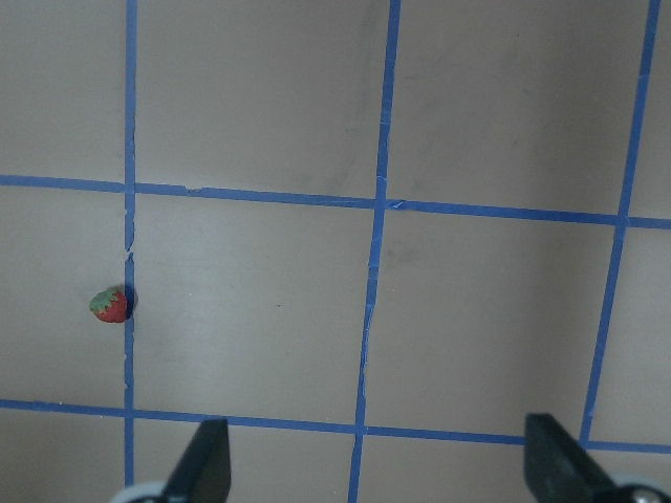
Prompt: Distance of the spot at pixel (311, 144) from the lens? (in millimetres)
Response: 464 mm

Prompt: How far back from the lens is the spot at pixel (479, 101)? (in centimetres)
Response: 45.6 cm

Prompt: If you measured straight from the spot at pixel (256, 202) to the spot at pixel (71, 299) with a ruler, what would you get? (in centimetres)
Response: 21.4 cm

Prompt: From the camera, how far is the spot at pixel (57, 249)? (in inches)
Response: 19.0 in

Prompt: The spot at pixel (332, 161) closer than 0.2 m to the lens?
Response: No

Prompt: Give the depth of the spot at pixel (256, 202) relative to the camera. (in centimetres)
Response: 47.5 cm

